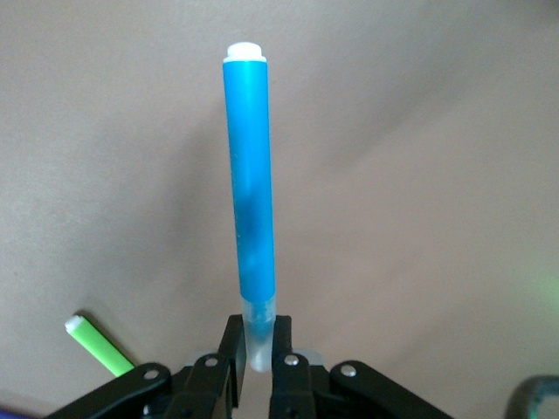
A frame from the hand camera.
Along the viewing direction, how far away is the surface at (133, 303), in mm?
293 mm.
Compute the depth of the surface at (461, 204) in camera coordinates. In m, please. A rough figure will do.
0.32 m.
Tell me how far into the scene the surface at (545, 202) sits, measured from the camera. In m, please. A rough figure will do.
0.34 m.
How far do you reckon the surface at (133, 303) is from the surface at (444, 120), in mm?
308 mm.
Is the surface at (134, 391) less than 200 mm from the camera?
Yes.
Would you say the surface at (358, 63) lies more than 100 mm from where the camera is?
Yes.
